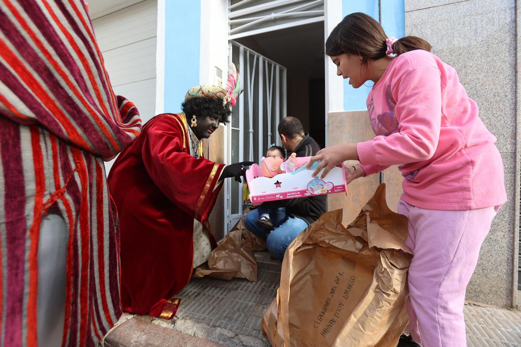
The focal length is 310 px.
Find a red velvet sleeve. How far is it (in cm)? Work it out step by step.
Position in the image: (179, 168)
Edges: (149, 124), (209, 214)
Size in pixels = √((209 − 149)² + (214 − 124)²) = 108 px
Physical size ≈ 49.8 cm
Depth = focal length × physical size / size in pixels = 310 × 49.8 / 108 = 142.9 cm
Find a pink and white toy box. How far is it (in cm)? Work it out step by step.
Position in the image: (293, 184)
Edges: (248, 187), (345, 180)
Size in pixels = √((345 − 248)² + (187 − 180)²) = 97 px
Physical size ≈ 36.0 cm
Depth = focal length × physical size / size in pixels = 310 × 36.0 / 97 = 115.1 cm
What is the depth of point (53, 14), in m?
0.79
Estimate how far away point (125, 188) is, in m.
1.63
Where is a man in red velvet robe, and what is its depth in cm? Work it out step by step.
Position in the image: (167, 201)
Edges: (139, 314), (196, 87)
Size in pixels = √((196 − 139)² + (314 − 87)²) = 234 px
Physical size ≈ 121.1 cm
Depth = focal length × physical size / size in pixels = 310 × 121.1 / 234 = 160.4 cm
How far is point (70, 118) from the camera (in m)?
0.81
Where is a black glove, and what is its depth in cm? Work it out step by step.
Position in the image: (236, 170)
Edges: (221, 176), (254, 163)
Size in pixels = √((254 − 221)² + (176 − 163)²) = 35 px
Physical size ≈ 16.5 cm
Depth = focal length × physical size / size in pixels = 310 × 16.5 / 35 = 146.1 cm
